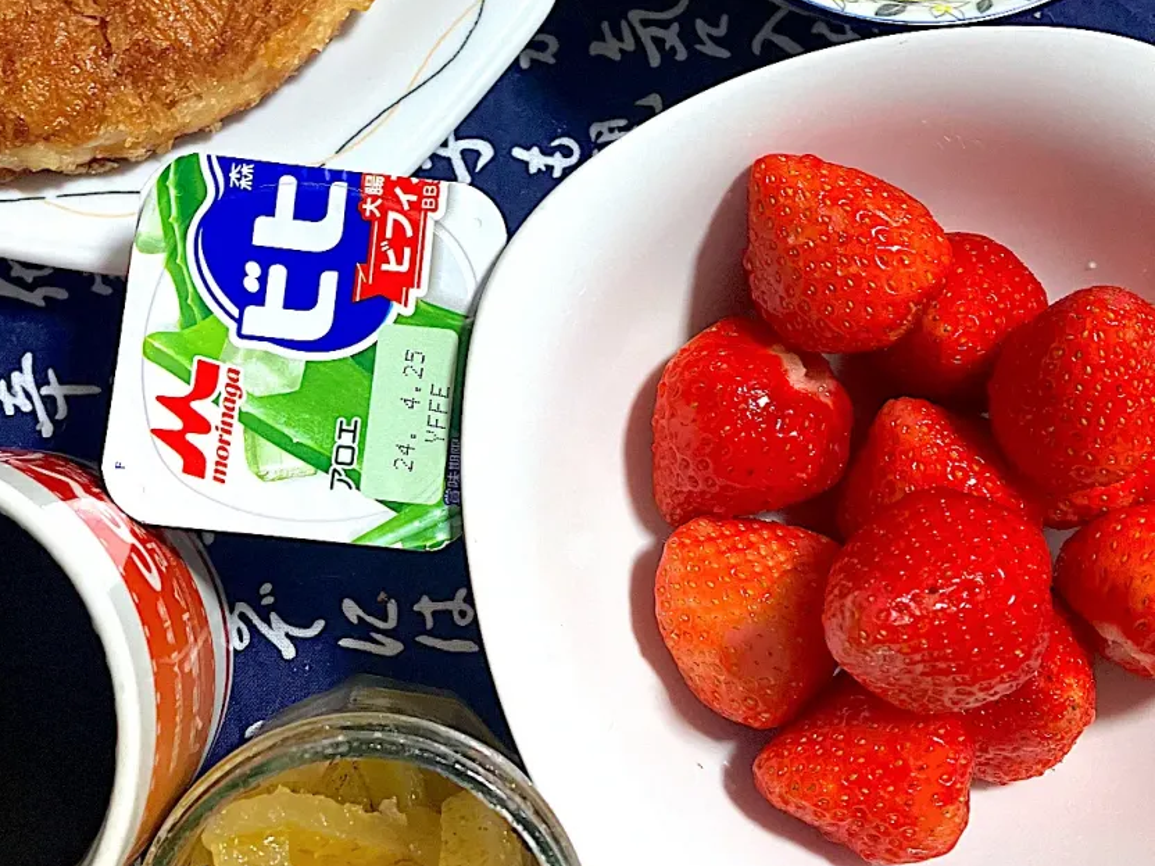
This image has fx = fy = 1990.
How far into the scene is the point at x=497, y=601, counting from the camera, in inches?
Close to 13.1 in.

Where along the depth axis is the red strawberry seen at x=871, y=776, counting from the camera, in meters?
Roughly 0.327 m.

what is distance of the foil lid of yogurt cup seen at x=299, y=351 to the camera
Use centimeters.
Roughly 35.9 cm from the viewpoint.

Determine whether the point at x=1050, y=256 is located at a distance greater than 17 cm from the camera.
Yes.

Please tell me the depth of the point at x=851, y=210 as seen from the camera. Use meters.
0.332 m from the camera.

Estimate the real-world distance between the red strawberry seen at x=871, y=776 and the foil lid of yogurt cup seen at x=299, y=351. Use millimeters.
It comes to 123 mm.

